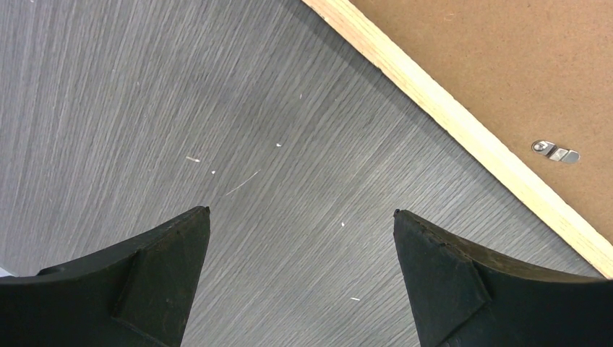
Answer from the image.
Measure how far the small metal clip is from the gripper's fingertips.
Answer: 15.0 cm
